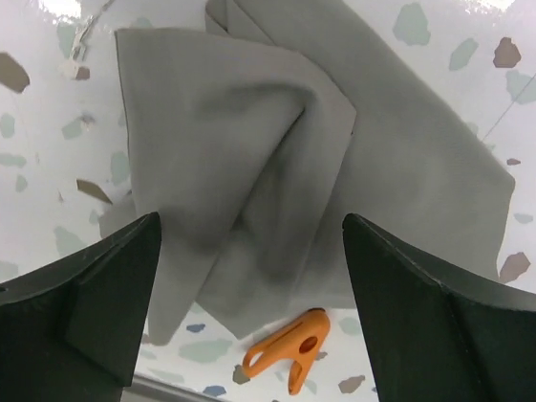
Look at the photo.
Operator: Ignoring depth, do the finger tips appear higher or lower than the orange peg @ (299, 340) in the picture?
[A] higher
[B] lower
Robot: [A] higher
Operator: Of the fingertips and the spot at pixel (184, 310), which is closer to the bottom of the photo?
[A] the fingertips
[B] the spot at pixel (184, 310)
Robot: [B] the spot at pixel (184, 310)
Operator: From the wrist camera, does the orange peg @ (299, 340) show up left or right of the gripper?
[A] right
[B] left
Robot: [A] right
